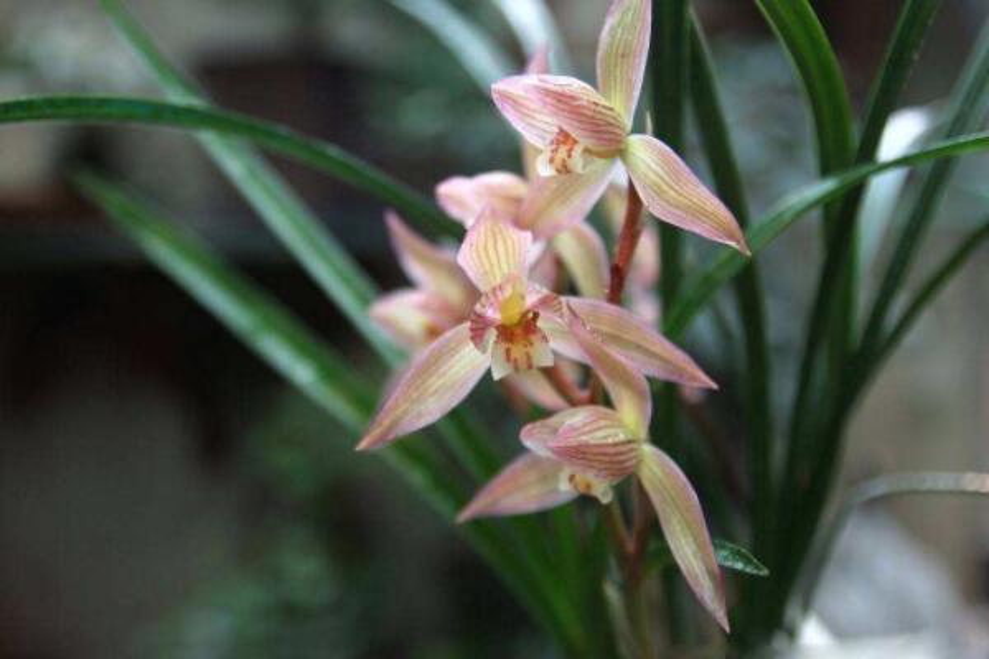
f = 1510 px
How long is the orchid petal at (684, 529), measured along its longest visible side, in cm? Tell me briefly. The physical length of the orchid petal at (684, 529) comes to roughly 3.6 cm.
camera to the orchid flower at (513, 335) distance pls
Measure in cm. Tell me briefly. The orchid flower at (513, 335) sits 26.3 cm from the camera.
